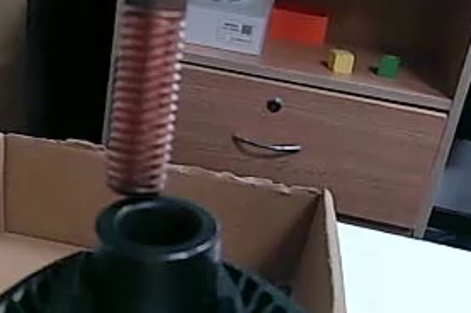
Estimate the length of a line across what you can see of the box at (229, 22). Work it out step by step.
Actual size ≈ 6.8 cm
Endpoints: (229, 2), (229, 50)
Apparent size = 50 - 2 = 48 px
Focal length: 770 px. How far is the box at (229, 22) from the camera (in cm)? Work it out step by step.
Depth = focal length * actual size / apparent size = 770 * 6.8 / 48 = 109.1 cm
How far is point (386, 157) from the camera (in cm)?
101.8
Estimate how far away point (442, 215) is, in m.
1.677
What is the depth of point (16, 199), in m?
0.341
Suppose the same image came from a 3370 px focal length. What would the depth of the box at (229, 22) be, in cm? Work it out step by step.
Depth = focal length * actual size / apparent size = 3370 * 6.8 / 48 = 477.4 cm
